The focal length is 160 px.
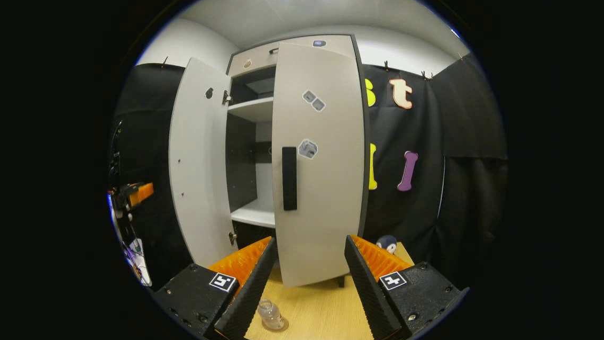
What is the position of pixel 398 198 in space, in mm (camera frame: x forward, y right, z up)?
(920, 653, -202)

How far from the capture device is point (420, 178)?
0.87 metres

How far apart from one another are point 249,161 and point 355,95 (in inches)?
21.45

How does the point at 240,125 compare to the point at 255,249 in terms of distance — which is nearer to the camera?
the point at 255,249

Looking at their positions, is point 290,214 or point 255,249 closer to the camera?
point 255,249

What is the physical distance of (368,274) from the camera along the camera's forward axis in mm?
73

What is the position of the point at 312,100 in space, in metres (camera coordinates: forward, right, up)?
(0.368, 0.026, 0.199)

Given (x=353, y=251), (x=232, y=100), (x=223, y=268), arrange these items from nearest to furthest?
(x=223, y=268) → (x=353, y=251) → (x=232, y=100)

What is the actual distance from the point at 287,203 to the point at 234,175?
35.6cm

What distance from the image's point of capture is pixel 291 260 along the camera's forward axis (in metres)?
0.36

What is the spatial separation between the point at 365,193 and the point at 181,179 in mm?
523

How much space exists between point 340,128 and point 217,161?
16.38 inches

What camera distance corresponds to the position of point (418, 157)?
2.819 feet

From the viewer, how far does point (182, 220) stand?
0.33m

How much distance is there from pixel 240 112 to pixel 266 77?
0.20 metres

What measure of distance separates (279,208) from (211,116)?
40.7cm

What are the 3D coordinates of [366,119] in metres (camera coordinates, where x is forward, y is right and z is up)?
(0.403, 0.178, 0.165)

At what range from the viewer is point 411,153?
2.845 ft

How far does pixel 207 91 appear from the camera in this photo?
1.249ft

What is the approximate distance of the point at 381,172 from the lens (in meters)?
0.92

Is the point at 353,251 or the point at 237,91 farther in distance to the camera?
the point at 237,91

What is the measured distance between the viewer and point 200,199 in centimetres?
41.7

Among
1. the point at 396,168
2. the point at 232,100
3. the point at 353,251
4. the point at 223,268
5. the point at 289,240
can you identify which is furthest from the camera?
the point at 396,168
